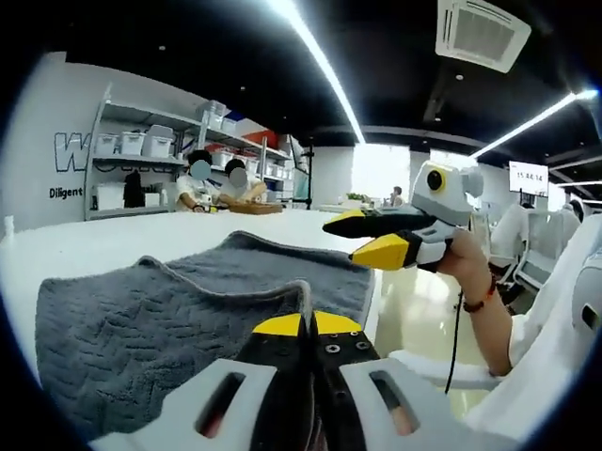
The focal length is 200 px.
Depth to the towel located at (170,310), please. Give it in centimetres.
16.6 cm
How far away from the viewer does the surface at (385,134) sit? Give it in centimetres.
465.8 cm
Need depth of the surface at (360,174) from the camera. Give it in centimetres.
532.3 cm
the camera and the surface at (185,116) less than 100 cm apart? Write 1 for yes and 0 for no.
0
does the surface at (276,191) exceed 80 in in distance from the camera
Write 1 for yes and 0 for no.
1
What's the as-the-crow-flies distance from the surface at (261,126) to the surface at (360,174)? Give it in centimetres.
295.5 cm
